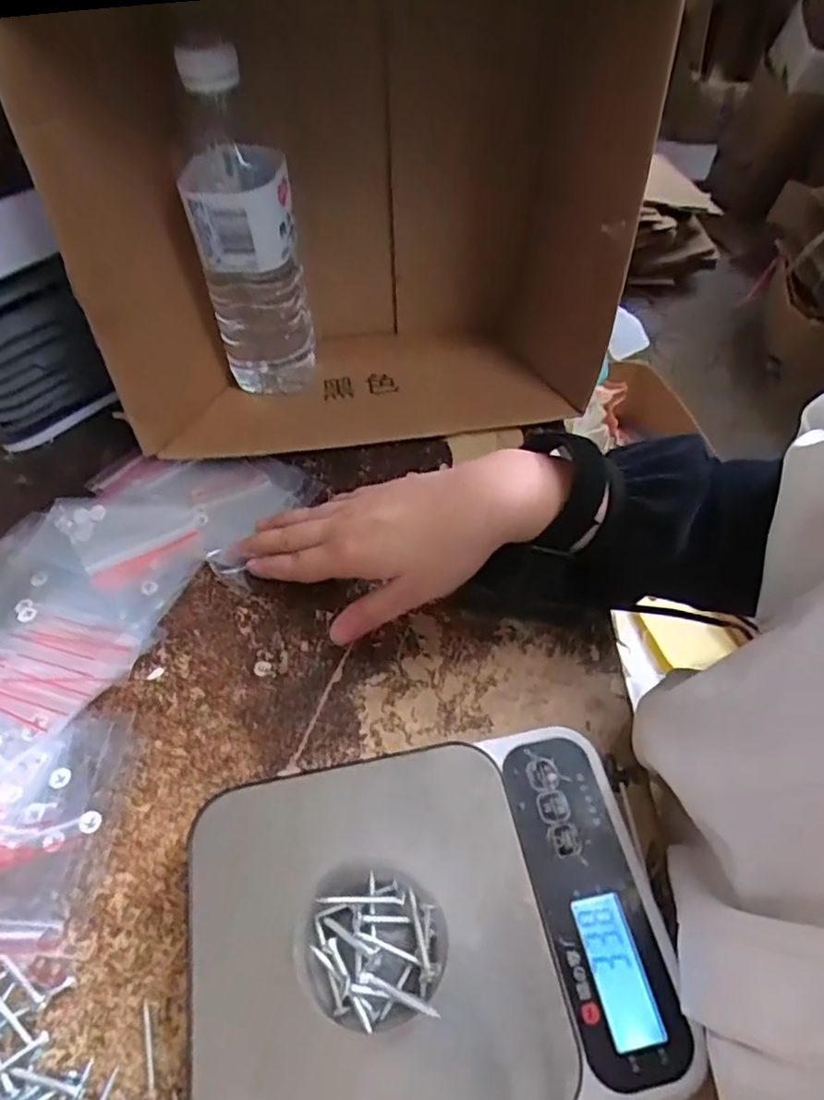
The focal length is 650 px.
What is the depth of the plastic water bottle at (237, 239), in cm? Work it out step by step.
Edges: (205, 40), (275, 395)
Actual span ≈ 23.6 cm
Span in pixels = √((275 − 205)² + (395 − 40)²) = 362 px
Distance from the camera = focal length × actual span / span in pixels = 650 × 23.6 / 362 = 42.4 cm
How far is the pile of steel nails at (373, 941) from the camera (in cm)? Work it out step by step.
Edges: (371, 869), (371, 1034)
Actual span ≈ 6.3 cm
Span in pixels = 1034 − 869 = 165 px
Distance from the camera = focal length × actual span / span in pixels = 650 × 6.3 / 165 = 24.8 cm
